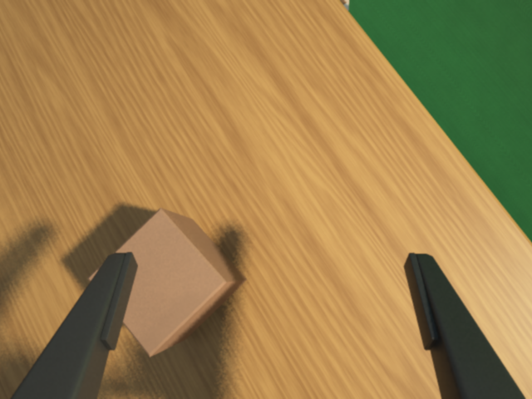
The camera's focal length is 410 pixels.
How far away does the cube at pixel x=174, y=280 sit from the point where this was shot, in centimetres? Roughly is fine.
19 centimetres

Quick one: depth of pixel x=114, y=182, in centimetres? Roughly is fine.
25 centimetres

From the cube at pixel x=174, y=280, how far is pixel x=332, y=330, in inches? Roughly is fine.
4 inches

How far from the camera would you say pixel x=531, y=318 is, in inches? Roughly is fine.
8 inches

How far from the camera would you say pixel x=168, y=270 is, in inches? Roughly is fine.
7 inches

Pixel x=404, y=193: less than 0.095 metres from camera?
no

